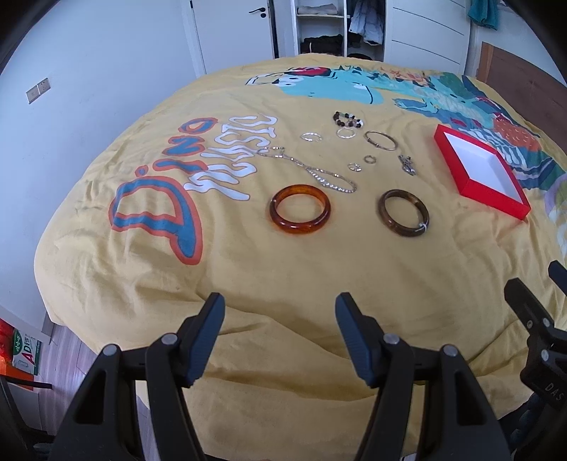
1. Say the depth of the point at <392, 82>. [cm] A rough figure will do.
Close to 63 cm.
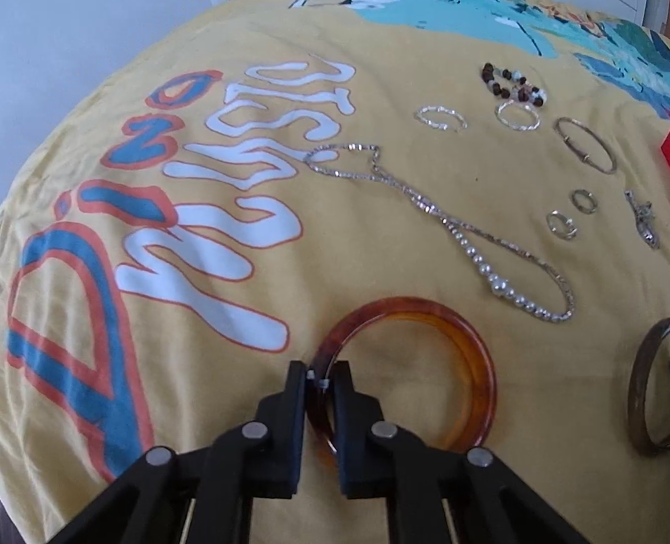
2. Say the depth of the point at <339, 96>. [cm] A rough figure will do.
Close to 23 cm.
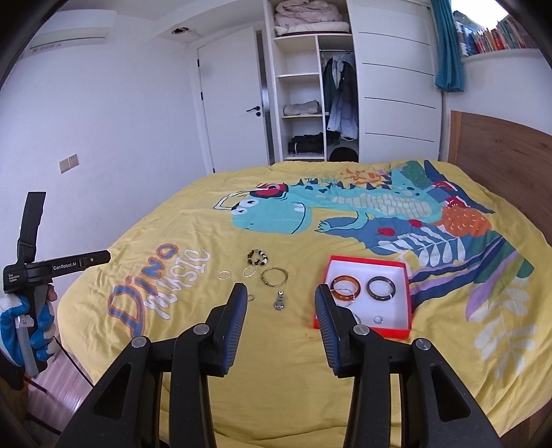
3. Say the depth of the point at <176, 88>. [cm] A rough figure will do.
Close to 176 cm.
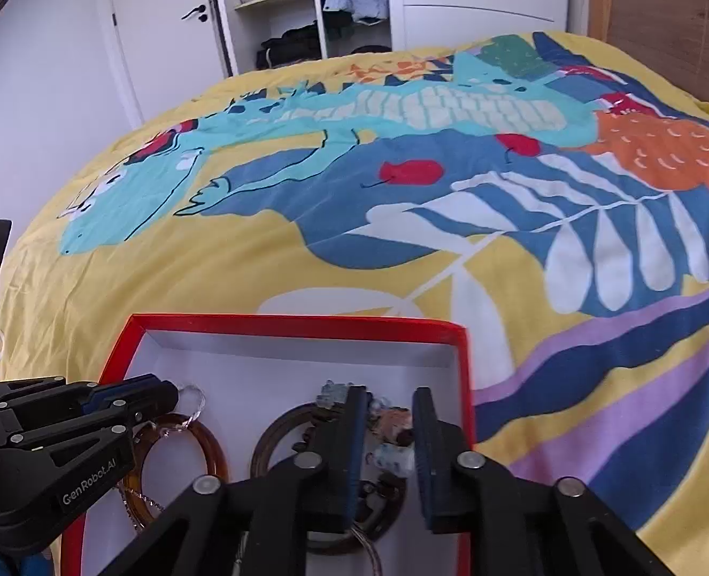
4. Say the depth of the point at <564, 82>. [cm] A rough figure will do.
Close to 42 cm.
